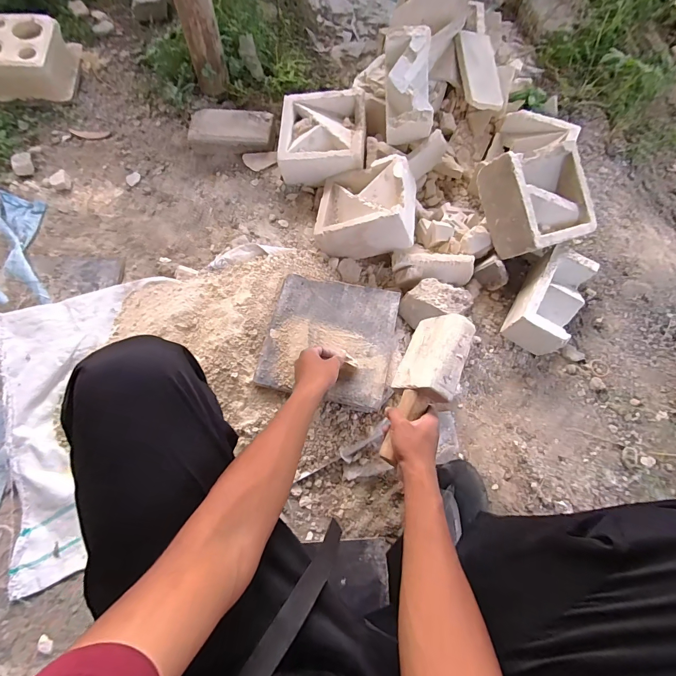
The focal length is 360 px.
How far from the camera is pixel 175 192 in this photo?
36.18 inches

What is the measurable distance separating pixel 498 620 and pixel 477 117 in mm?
1076

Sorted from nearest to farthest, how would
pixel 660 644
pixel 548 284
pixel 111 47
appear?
1. pixel 660 644
2. pixel 548 284
3. pixel 111 47

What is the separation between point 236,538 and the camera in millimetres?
319

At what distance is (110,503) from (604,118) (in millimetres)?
1364

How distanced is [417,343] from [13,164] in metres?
1.126

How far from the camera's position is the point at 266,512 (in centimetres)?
35.7

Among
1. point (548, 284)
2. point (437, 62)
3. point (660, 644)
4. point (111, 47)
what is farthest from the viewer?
point (111, 47)

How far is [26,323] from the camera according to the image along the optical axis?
0.747 meters

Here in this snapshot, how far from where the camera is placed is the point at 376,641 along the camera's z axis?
0.363 metres

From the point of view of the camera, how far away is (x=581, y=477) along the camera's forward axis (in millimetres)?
673

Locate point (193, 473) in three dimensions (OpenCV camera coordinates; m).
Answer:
(-0.148, 0.139, 0.366)

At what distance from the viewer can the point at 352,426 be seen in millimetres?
686

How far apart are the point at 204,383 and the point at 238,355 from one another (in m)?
0.277

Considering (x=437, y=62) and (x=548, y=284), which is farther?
(x=437, y=62)

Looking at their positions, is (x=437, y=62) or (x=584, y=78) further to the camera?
(x=584, y=78)

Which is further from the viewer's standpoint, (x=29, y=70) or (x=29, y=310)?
(x=29, y=70)

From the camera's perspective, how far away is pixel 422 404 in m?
0.553

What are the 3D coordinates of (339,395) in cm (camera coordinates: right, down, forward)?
(0.2, 10.6, 65.7)

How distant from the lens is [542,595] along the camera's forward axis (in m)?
0.334

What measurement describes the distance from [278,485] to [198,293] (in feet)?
1.709

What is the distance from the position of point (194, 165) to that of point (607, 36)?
125.3 centimetres

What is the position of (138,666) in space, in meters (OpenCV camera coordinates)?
(-0.118, 0.194, 0.211)
